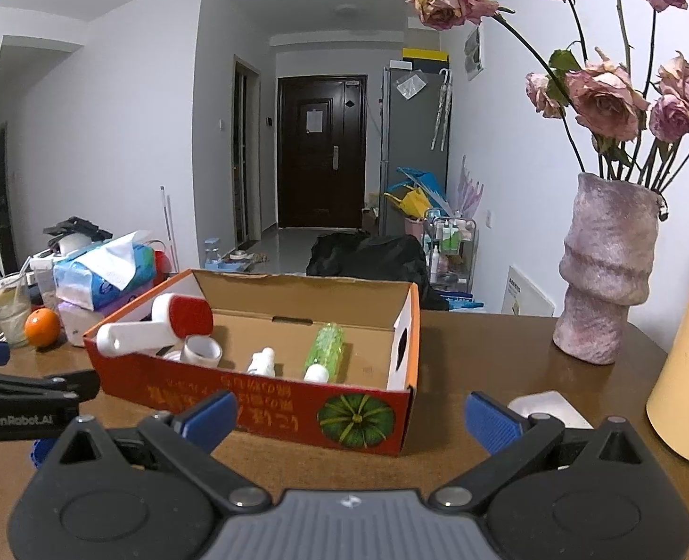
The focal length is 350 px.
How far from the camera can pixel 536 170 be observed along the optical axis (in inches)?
43.84

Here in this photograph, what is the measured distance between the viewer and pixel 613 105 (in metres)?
0.192

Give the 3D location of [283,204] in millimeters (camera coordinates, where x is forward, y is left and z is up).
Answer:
(4732, 833, 1049)

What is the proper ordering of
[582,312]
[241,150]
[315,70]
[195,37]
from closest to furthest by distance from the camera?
[582,312], [195,37], [241,150], [315,70]

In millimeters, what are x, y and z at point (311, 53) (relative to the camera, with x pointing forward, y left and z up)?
(3970, 448, 3048)

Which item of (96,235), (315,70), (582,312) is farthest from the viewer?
(315,70)

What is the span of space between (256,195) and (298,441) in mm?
3945

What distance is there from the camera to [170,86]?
7.327 feet

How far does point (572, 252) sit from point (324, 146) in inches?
174.86

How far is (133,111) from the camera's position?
7.509 ft

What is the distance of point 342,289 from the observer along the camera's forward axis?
46.4 centimetres

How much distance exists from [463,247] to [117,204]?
9.080 ft

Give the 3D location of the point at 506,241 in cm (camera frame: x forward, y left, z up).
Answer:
(143.2, -71.4, 18.1)

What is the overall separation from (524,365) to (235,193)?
359.3 centimetres

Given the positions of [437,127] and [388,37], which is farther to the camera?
[388,37]

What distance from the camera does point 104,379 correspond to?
301 mm

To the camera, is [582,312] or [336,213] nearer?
[582,312]

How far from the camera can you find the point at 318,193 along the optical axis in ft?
15.263

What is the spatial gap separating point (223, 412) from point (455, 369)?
1.069 feet

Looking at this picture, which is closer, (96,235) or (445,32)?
(96,235)

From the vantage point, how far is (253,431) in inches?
10.92

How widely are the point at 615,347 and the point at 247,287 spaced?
0.524 meters

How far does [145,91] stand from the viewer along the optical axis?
223.5cm
